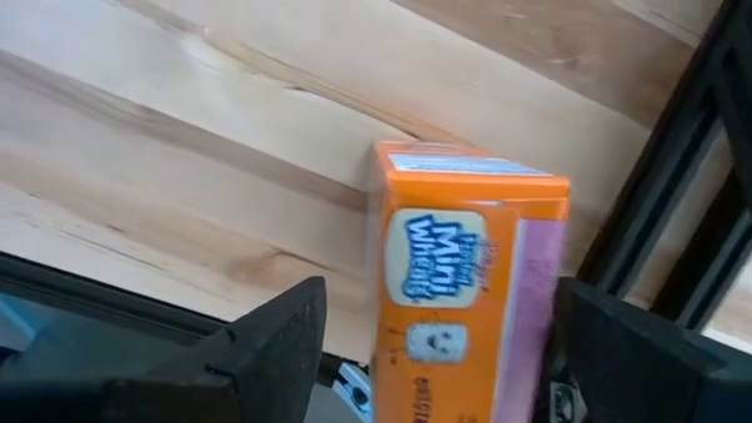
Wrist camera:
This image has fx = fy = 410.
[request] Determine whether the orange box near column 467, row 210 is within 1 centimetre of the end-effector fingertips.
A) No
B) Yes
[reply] A
